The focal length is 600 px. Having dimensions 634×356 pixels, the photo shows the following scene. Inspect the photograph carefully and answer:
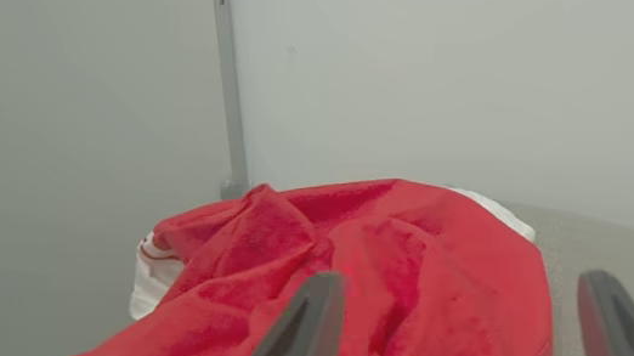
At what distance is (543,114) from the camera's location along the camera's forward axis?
67.1 cm

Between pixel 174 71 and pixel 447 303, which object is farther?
pixel 174 71

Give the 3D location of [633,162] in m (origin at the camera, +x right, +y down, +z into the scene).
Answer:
(0.352, -0.023, 0.620)

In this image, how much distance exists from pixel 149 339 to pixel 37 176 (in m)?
0.454

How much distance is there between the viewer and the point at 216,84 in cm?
89.2

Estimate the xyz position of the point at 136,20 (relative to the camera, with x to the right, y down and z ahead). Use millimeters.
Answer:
(-201, -180, 785)

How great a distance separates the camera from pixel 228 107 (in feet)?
3.009

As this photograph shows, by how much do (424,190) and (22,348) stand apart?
53.7 centimetres

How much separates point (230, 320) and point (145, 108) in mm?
544

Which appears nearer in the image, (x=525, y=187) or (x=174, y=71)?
(x=525, y=187)

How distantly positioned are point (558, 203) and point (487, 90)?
16.2 centimetres

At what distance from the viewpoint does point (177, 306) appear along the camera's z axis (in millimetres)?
332

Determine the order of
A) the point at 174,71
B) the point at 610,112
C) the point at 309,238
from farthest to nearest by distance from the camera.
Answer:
the point at 174,71 → the point at 610,112 → the point at 309,238

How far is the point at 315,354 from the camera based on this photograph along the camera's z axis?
87 mm

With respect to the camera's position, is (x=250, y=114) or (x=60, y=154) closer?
(x=60, y=154)

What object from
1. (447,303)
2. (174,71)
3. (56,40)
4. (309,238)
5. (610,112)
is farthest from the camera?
(174,71)

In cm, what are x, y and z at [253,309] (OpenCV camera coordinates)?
(-3.2, 6.7, 31.5)

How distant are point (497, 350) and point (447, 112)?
50.4 cm

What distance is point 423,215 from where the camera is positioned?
403 mm

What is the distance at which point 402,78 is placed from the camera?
2.515 feet

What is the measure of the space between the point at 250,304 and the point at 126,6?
21.44 inches

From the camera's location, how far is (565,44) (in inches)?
25.01

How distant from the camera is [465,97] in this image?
28.46 inches
